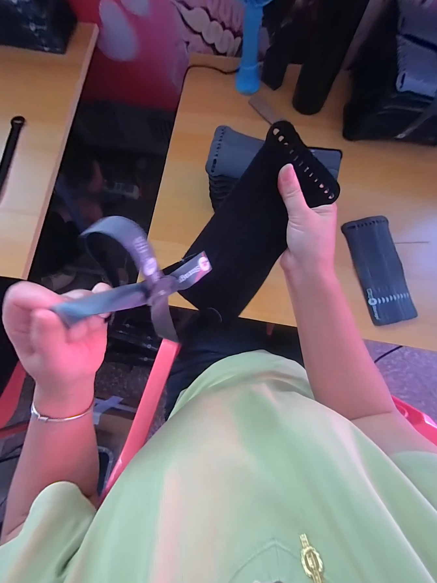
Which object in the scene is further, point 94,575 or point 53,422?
point 53,422

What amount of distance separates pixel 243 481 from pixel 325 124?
69.3cm

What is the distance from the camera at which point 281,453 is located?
7.25 inches

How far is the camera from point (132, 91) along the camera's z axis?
671 millimetres

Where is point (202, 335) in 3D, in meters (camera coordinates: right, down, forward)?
(-0.033, 0.092, 0.448)

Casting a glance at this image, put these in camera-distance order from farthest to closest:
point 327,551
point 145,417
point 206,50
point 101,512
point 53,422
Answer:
1. point 206,50
2. point 145,417
3. point 53,422
4. point 101,512
5. point 327,551

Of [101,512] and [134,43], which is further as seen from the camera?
[134,43]

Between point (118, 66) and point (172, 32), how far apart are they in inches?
7.31

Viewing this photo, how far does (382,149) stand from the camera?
505 mm

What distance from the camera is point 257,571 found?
147mm

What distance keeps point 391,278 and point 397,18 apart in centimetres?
50.5

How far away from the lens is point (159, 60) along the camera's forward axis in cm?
59.3

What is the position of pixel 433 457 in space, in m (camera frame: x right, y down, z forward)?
(0.183, 0.141, 0.185)

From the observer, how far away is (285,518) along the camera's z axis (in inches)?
6.43

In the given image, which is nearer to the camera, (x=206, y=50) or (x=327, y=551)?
(x=327, y=551)

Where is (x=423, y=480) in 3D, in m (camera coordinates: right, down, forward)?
(0.160, 0.147, 0.170)

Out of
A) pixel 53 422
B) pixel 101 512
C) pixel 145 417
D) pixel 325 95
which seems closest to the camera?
pixel 101 512

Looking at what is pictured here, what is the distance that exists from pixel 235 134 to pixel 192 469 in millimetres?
452

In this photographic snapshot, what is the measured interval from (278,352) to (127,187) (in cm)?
96.9

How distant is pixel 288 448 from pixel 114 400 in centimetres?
83.3

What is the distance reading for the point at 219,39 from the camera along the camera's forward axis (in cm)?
54.5

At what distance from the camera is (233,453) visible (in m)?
0.19

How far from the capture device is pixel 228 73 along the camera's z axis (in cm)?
53.1
